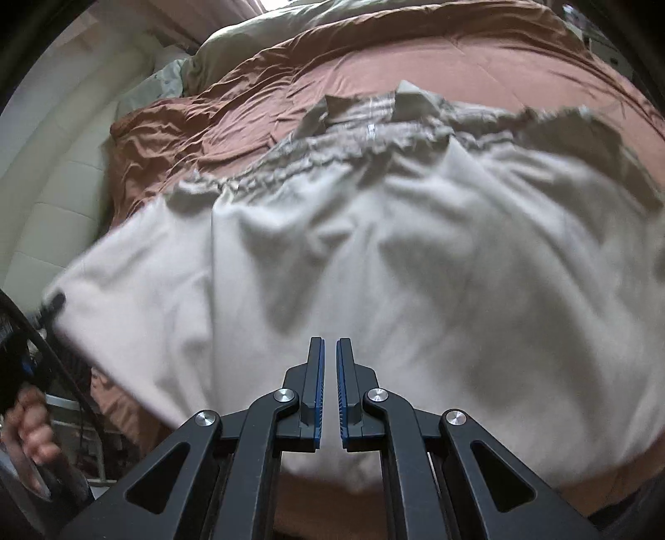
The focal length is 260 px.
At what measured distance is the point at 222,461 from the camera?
0.203ft

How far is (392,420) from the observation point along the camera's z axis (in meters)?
0.07

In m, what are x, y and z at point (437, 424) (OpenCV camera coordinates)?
(0.034, 0.045, 0.068)

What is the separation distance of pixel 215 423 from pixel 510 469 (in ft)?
0.28

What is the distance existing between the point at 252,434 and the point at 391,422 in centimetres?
3.9

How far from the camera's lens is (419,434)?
0.198 feet

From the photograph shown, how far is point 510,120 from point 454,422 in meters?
0.24

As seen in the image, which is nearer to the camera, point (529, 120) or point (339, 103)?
point (529, 120)

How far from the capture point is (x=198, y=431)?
0.06 metres

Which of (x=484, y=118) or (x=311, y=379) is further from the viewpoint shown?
(x=484, y=118)

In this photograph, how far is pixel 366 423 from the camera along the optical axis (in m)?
0.07

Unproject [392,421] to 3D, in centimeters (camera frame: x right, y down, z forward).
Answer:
(1.8, 4.1, 6.6)

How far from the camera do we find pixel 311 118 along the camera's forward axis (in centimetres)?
26.4

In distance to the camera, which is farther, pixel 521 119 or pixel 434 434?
pixel 521 119

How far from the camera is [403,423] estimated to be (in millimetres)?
65

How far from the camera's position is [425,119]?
197mm
